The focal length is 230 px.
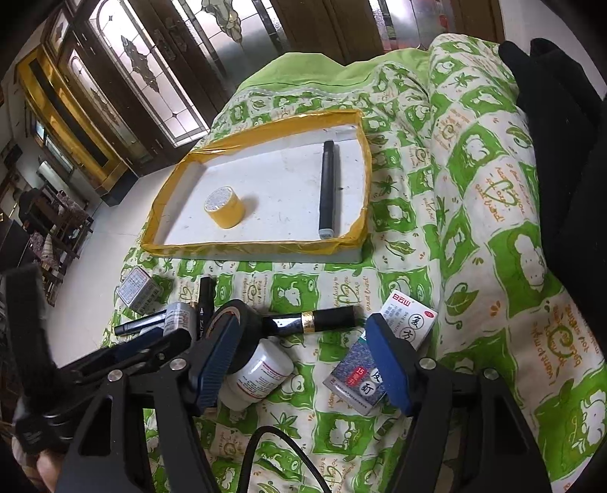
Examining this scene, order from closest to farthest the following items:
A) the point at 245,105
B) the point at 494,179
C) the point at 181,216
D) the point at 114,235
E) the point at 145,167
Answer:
the point at 494,179
the point at 181,216
the point at 245,105
the point at 114,235
the point at 145,167

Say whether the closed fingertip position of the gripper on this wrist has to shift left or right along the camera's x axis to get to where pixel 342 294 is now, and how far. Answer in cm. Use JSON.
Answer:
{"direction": "right", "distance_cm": 3.0}

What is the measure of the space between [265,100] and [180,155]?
1.801 m

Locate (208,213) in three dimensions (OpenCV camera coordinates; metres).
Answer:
(-0.107, -0.048, 0.247)

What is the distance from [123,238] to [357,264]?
2018 millimetres

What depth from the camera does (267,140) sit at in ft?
1.002

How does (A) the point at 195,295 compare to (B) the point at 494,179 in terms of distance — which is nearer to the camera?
(B) the point at 494,179

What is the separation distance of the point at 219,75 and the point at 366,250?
142.5cm

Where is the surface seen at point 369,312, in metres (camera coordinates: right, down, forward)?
(0.051, 0.044, 0.170)

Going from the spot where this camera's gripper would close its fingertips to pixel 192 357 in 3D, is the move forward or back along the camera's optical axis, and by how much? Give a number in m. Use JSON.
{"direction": "back", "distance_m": 0.053}

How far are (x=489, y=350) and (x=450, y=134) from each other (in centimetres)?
14.5

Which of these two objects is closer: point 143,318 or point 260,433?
point 260,433

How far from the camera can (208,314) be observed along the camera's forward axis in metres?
0.218

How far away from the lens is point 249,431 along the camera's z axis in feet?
0.479

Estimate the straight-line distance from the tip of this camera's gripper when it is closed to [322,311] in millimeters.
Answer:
43

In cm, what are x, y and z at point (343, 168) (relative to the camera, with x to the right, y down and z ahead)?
(4.7, -10.1, 25.4)

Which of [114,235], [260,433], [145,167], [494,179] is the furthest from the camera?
[145,167]

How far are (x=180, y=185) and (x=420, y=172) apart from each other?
1.139ft

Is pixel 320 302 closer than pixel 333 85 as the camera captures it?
Yes

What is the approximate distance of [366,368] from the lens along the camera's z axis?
12.1cm

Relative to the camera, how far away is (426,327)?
12.0cm

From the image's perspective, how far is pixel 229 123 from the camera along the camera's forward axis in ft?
1.257

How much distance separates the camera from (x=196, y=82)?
104.7cm

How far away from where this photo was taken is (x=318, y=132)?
0.913ft

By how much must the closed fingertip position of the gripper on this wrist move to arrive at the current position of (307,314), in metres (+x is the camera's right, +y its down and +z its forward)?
(0.002, 0.008, 0.043)

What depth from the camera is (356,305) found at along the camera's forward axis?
0.176 meters

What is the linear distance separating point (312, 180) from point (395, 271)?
5.72 inches
